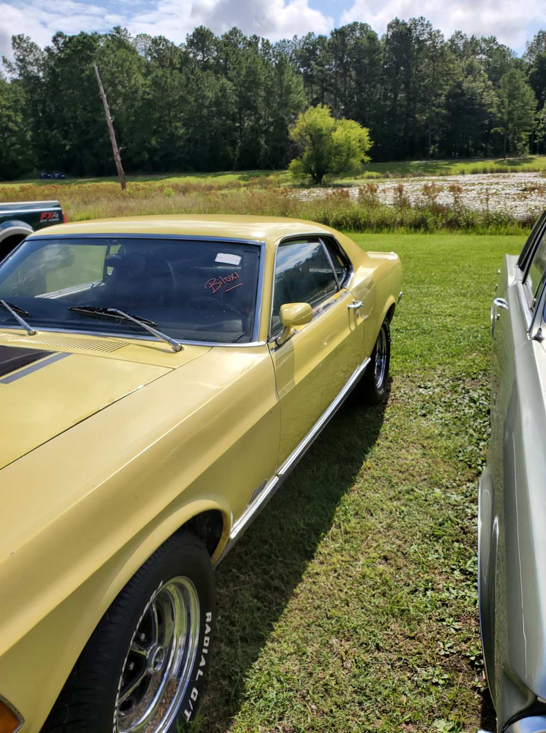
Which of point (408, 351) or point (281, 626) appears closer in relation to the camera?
point (281, 626)

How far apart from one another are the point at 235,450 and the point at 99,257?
1565mm

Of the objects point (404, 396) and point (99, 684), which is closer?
point (99, 684)

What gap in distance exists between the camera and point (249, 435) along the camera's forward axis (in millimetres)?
2096

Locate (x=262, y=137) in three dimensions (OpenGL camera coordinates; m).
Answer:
(-1.59, 33.34, -76.38)

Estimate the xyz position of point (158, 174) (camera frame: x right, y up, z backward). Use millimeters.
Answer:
(-15813, 26519, -72688)

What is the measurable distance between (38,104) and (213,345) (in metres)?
90.2

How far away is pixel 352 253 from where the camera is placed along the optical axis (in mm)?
4133

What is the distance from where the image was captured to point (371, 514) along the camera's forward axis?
10.2ft

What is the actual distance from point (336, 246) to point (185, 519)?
2.71 m

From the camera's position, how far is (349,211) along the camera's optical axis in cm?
1541

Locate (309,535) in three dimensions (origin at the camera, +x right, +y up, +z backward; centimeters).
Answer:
(21, -94, -292)

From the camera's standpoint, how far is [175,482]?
165cm

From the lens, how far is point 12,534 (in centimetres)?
124

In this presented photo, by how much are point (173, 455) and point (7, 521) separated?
0.53 meters

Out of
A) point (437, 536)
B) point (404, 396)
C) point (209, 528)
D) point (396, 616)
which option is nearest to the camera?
point (209, 528)

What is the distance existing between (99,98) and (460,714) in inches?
3369

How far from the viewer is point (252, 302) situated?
2492mm

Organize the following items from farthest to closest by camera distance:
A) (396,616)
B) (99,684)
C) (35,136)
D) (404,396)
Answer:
(35,136)
(404,396)
(396,616)
(99,684)

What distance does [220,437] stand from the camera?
1.91m

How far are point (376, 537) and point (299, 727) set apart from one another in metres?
1.16

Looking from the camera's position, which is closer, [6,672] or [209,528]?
[6,672]

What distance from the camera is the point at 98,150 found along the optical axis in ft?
241
